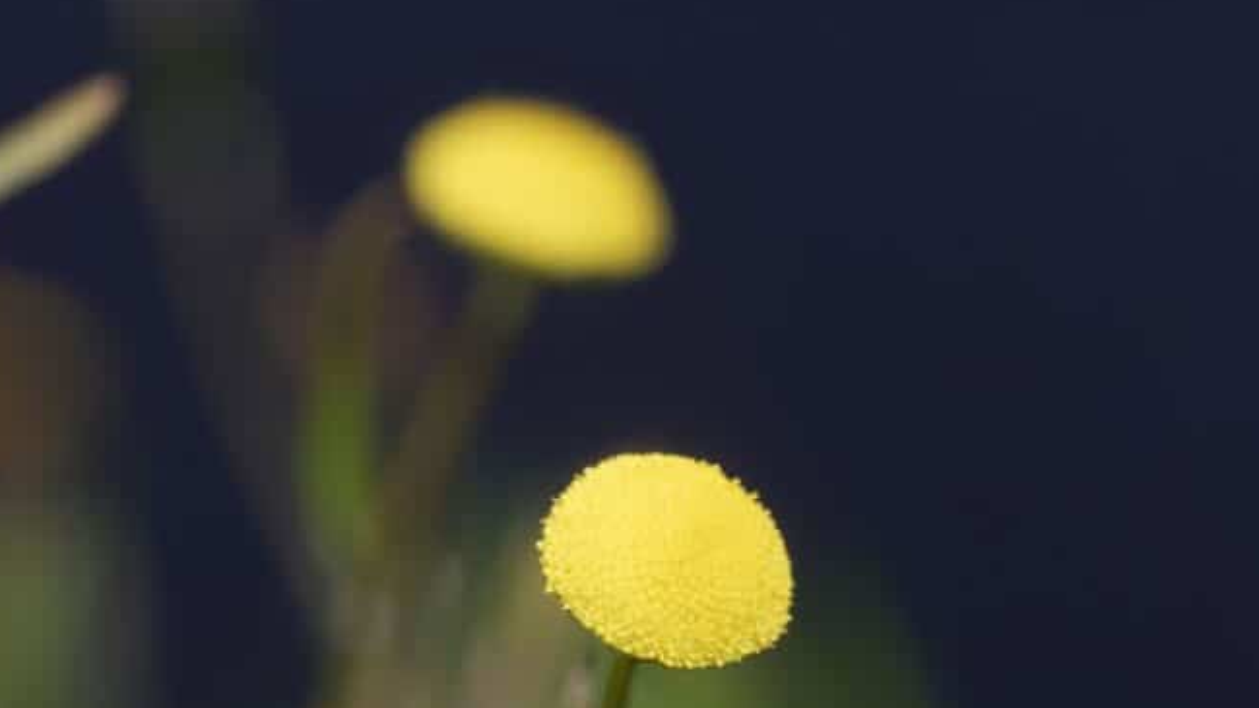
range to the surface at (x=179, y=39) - 0.248 meters
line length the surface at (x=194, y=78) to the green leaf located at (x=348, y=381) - 0.069 meters
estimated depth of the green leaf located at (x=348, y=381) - 0.184 meters
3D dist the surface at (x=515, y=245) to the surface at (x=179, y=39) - 0.064 meters
